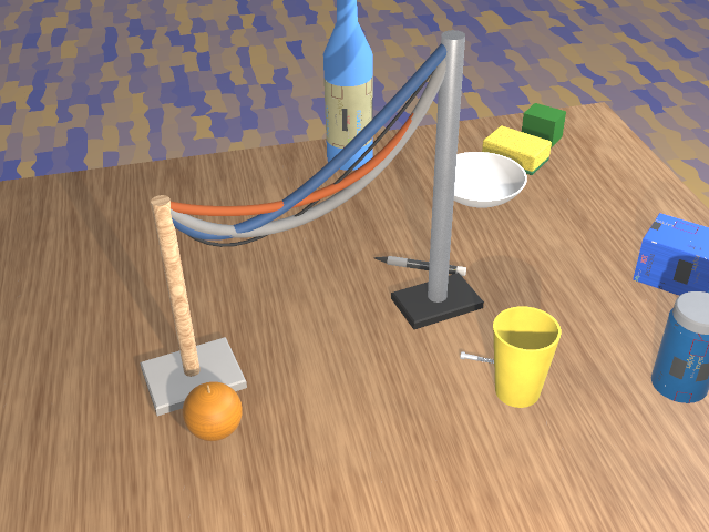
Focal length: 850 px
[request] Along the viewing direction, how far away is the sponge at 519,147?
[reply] 138.0 cm, roughly.
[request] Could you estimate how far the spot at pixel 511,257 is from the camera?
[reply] About 121.4 cm.
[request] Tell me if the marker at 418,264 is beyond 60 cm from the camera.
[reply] Yes
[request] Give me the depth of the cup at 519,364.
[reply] The camera is 94.1 cm from the cup at 519,364.
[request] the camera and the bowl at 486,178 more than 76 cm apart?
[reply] Yes
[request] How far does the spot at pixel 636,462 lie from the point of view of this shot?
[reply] Depth: 93.2 cm.
